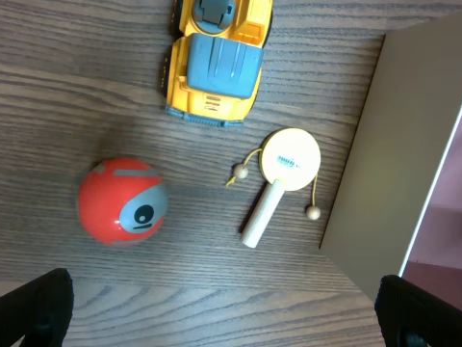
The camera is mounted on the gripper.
Question: In a photo editor, should I drag the red ball left or right to bring it horizontally closer to the pale yellow disc toy?
Answer: right

Question: If the pale yellow disc toy tows the red ball behind it, which way is the pair heading in the image, left or right?
Answer: right

